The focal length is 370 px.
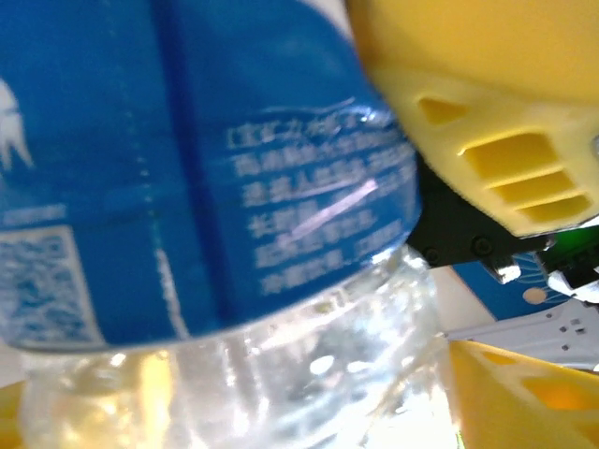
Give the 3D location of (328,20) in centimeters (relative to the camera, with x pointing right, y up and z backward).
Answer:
(0.3, 2.3, -4.1)

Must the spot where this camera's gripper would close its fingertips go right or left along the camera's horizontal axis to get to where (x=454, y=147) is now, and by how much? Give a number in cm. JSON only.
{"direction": "right", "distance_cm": 1.8}

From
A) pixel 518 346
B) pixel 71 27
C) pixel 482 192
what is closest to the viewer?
pixel 71 27

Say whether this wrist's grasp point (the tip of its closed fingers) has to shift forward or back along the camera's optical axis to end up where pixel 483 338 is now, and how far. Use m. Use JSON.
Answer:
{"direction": "forward", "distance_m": 0.326}

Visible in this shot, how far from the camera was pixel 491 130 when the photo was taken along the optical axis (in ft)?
0.14

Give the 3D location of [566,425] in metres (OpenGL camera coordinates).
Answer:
(0.041, -0.031, -0.056)

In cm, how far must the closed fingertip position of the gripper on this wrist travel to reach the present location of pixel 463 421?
3.8

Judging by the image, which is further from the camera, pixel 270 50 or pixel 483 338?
pixel 483 338

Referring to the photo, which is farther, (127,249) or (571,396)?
(571,396)

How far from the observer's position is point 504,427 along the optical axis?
66 mm

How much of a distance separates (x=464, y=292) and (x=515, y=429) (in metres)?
0.72

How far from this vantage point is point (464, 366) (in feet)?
0.26

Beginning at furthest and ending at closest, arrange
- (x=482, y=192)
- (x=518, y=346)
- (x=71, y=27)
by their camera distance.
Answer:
1. (x=518, y=346)
2. (x=482, y=192)
3. (x=71, y=27)

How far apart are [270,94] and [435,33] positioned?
0.064 ft

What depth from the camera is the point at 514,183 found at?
56 millimetres

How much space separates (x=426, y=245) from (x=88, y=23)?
0.11 m

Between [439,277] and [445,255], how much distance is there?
0.67 m

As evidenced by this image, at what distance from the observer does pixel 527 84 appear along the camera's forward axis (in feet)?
0.13

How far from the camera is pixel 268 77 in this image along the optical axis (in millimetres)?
39

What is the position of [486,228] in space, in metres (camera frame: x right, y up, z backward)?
(0.054, -0.001, -0.105)

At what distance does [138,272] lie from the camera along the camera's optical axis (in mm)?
39

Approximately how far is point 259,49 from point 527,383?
74 mm

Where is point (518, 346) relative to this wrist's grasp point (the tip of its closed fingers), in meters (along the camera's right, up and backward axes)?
(0.240, -0.100, -0.308)

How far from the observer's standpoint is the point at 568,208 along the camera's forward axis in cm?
6.1

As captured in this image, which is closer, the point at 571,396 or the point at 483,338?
the point at 571,396

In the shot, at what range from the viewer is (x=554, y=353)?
0.39 meters

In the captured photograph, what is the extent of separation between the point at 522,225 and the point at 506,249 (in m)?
0.04
